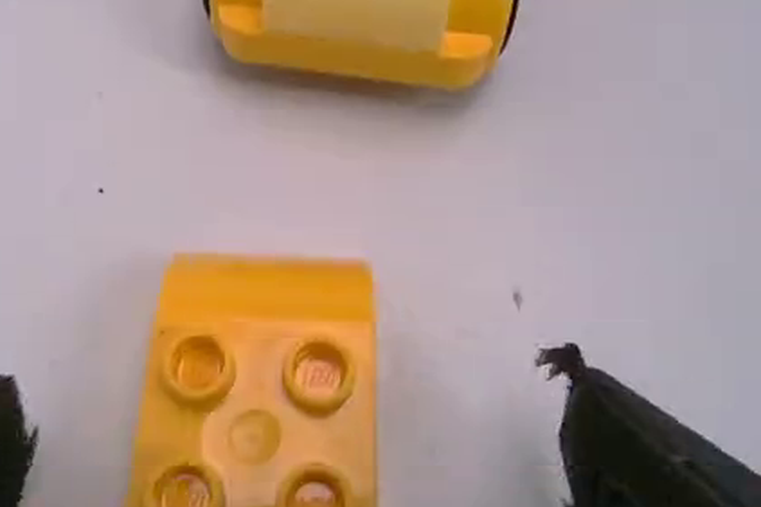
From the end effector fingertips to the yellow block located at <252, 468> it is 0.4 in.
